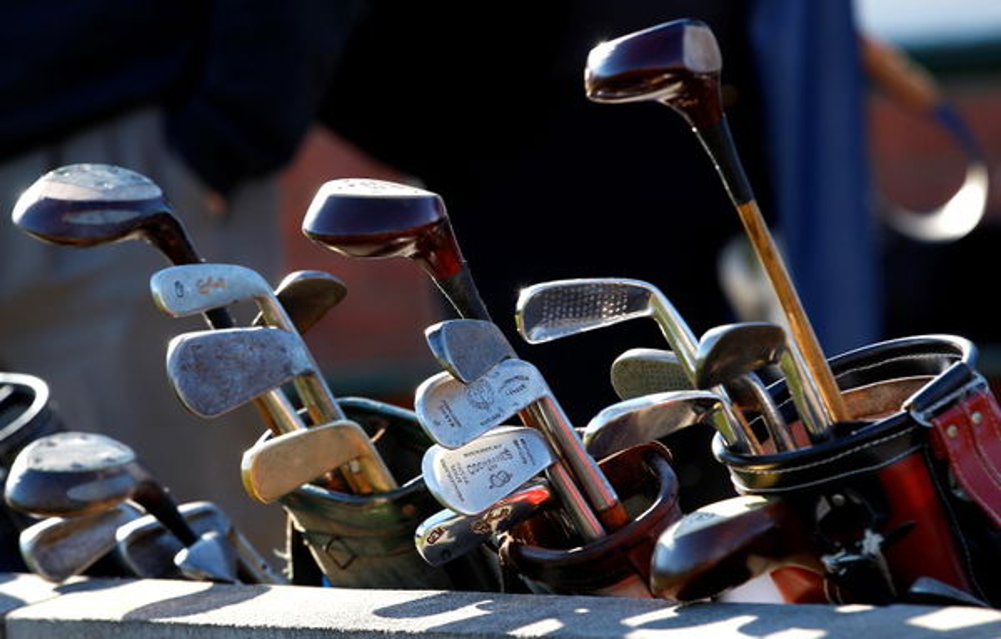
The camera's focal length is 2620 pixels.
- Need depth of pixel <196, 367> from the camera. Report lengths in feet.
- about 6.2ft
- distance the leather golf bag near <376, 519> and the dark red club head near <384, 224>
Report lengths in feet.
- about 0.8ft
- Can you tell how far the golf club near <698, 100> is from the camera in feet?
- about 6.0ft
- So is the golf bag near <895, 479> further from the camera than 2ft, would you say? (Y/N)
- Y
- What's the spatial distance between the golf club near <698, 100> and the golf bag near <895, 479> in feet?
- about 1.0ft
